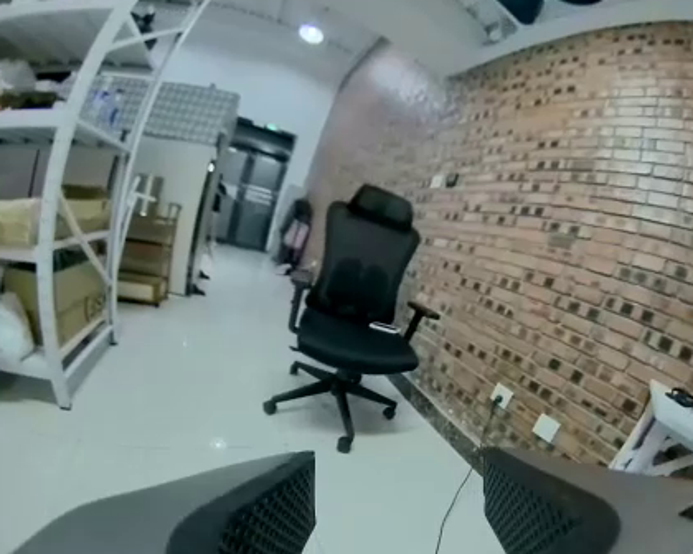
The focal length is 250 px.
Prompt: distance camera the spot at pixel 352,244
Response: 130.8 centimetres

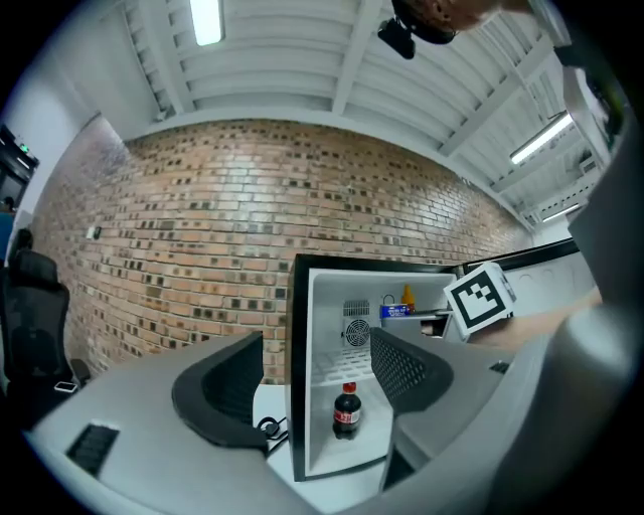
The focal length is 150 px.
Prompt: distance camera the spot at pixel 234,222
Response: 71.6 centimetres

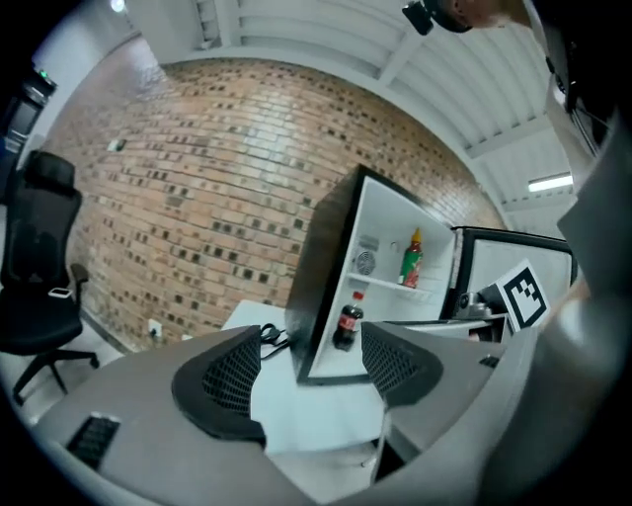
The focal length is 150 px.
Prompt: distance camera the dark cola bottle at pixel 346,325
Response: 35.6 centimetres

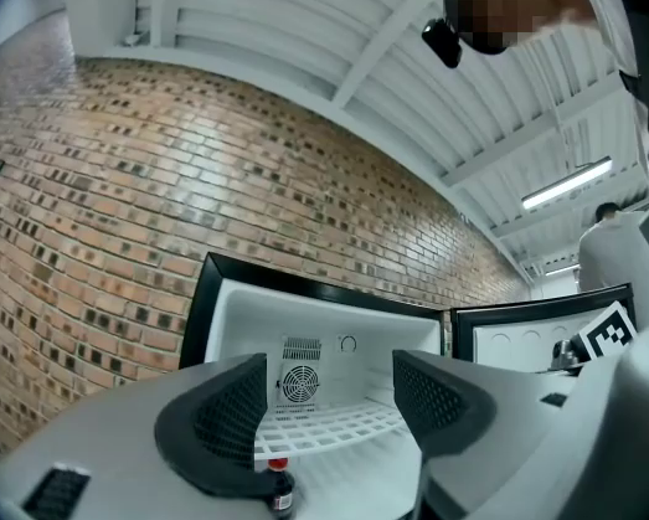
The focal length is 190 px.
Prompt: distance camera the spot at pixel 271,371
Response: 34.8 centimetres

